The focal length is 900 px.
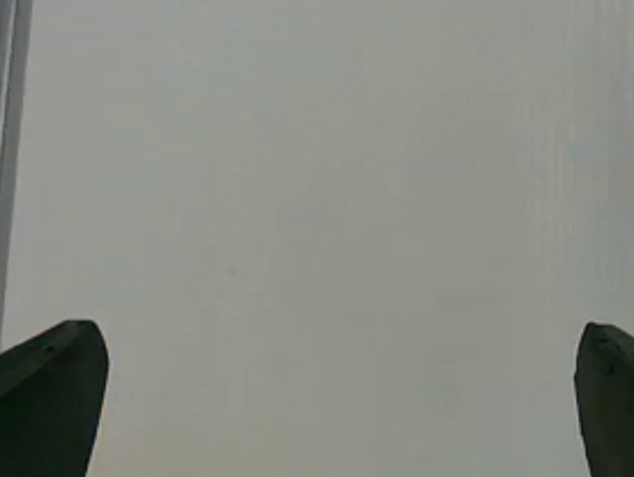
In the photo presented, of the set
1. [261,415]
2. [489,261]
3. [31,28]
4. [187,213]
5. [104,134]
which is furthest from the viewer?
[31,28]

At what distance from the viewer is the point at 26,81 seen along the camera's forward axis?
583 millimetres

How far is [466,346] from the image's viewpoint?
1.228ft

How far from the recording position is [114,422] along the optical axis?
19.25 inches

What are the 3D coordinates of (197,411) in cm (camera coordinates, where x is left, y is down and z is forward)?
(6.0, 8.7, 45.6)

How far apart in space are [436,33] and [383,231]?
0.093 meters

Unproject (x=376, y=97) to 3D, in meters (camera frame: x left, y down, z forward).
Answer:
(-0.028, -0.066, 0.422)

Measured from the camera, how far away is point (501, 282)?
0.370m

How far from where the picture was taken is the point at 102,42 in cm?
54.6

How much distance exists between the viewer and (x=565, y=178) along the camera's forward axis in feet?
1.182

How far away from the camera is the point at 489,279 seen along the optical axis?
0.373 m

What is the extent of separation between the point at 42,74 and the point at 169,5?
4.29 inches

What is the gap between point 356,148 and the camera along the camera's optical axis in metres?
0.424

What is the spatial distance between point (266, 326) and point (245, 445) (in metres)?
0.058

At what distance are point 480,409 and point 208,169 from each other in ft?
0.649

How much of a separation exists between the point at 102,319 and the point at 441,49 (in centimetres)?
24.0

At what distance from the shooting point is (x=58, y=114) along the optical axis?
1.834ft

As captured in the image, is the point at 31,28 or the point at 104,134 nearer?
the point at 104,134

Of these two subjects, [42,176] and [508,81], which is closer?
[508,81]

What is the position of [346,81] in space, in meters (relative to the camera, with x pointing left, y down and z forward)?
(-0.015, -0.075, 0.434)

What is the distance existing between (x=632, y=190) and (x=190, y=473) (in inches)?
10.02

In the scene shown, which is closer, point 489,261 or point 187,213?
point 489,261

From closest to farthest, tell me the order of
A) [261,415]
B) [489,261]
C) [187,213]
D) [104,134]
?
[489,261], [261,415], [187,213], [104,134]
